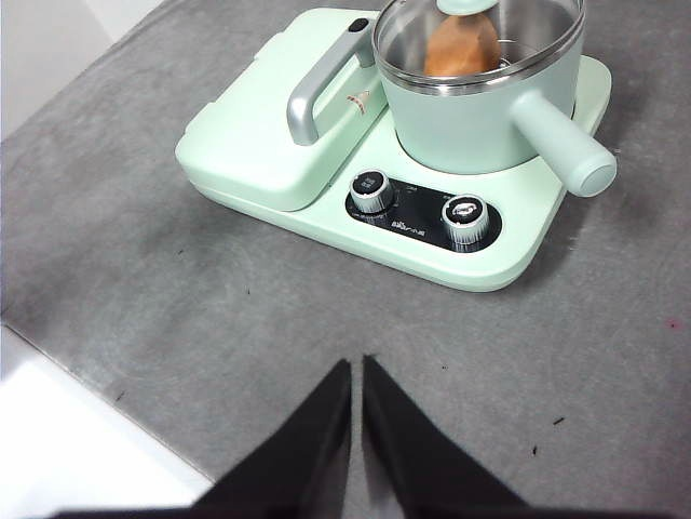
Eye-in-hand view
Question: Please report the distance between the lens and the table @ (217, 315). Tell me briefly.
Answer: The distance between the lens and the table @ (217, 315) is 46cm.

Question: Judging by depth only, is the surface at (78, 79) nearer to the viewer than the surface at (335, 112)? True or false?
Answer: false

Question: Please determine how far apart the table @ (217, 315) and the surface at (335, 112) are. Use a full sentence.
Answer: The distance separating the table @ (217, 315) and the surface at (335, 112) is roughly 22cm.

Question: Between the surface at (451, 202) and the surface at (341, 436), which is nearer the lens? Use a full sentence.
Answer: Between the surface at (341, 436) and the surface at (451, 202), the one that comes first in depth is the surface at (341, 436).

